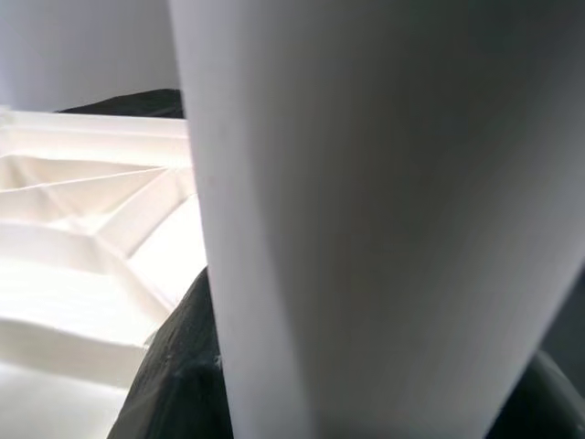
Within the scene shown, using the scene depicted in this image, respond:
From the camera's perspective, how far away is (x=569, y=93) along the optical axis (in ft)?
0.138

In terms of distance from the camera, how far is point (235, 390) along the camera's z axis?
0.061m

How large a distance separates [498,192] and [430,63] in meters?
0.018

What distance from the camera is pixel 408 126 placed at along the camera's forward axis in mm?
43

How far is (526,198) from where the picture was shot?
0.047 m

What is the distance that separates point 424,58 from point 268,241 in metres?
0.030

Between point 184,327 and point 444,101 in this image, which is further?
point 184,327

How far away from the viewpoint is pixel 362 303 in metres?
0.053

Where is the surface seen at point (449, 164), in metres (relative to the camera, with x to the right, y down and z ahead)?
(0.019, -0.006, 0.045)

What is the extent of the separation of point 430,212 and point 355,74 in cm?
1.9

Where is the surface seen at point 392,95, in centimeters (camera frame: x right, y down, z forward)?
(1.1, -1.4, 4.2)

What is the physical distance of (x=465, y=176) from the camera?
0.149 feet

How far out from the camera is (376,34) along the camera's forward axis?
0.040 m

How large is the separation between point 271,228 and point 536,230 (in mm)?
36

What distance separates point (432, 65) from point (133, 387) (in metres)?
0.063

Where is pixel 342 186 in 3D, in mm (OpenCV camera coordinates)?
(6, -4, 47)

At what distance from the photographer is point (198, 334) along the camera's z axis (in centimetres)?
6.2

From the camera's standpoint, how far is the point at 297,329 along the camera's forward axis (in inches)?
2.19

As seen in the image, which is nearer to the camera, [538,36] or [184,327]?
[538,36]
